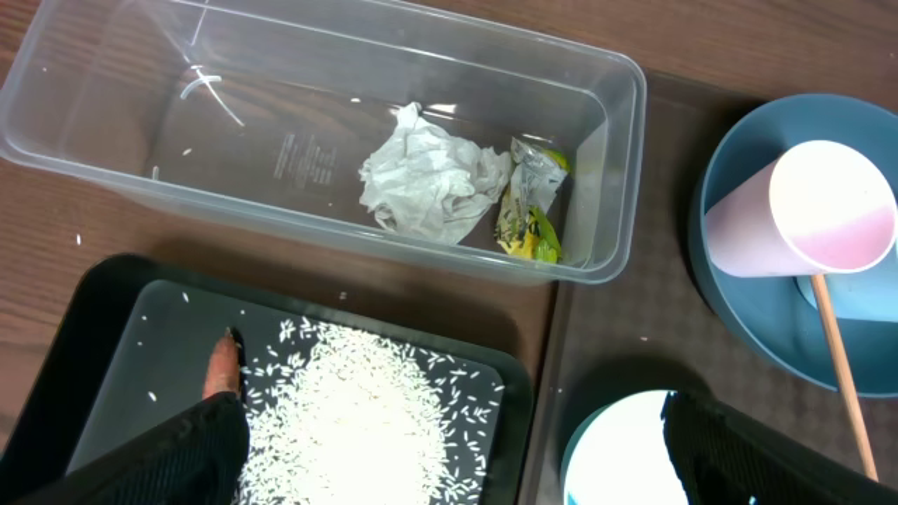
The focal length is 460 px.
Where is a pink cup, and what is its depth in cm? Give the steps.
Pixel: (803, 223)
Edges: (797, 144), (804, 274)
Size in pixels = sqrt((804 - 797)**2 + (274 - 144)**2) = 130 px
Real size ~ 7.4 cm
Distance from the camera = focal length * real size / size in pixels = 460 * 7.4 / 130 = 26.2 cm
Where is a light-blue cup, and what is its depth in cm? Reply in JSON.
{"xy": [862, 292], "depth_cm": 27.5}
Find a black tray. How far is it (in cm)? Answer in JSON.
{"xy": [48, 434], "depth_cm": 25.6}
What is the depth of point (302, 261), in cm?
31.1
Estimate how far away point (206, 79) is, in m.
0.332
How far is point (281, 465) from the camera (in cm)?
28.0
